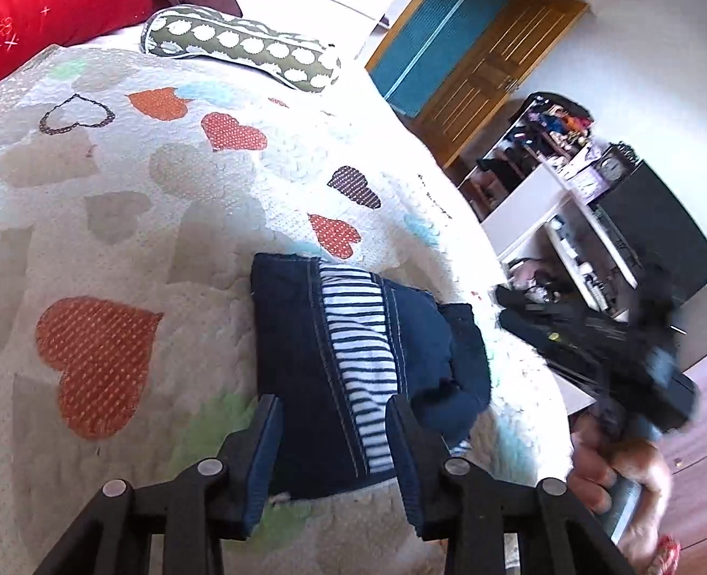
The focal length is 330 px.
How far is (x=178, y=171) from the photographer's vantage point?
10.66 inches

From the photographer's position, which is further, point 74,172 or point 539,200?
point 539,200

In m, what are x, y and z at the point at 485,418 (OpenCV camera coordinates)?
(0.129, 0.122, 0.281)

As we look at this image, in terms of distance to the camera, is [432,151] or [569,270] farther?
[432,151]

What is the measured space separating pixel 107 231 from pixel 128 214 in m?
0.025

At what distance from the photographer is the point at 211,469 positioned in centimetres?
6.7

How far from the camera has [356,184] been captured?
1.369 feet

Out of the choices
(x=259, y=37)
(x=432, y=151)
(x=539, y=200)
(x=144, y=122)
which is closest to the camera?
(x=144, y=122)

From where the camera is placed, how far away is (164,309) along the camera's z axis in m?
0.189

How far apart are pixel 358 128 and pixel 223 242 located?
1.392 feet

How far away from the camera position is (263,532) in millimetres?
142

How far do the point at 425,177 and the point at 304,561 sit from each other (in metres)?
0.564

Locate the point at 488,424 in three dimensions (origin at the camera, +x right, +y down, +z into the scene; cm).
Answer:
(13.3, 12.9, 28.0)

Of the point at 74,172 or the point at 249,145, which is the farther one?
the point at 249,145

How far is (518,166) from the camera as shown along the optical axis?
6.263ft

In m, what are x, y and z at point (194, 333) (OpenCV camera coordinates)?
(-0.101, 0.028, 0.191)

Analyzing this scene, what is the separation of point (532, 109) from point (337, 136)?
2016mm

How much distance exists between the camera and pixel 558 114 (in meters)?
1.588

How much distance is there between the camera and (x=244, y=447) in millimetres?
79

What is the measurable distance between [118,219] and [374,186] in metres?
0.323

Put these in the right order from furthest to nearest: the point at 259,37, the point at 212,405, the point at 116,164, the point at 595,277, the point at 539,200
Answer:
the point at 539,200 → the point at 595,277 → the point at 259,37 → the point at 116,164 → the point at 212,405

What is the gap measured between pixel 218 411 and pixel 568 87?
269.0 cm

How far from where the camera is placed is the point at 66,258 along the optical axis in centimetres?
16.5
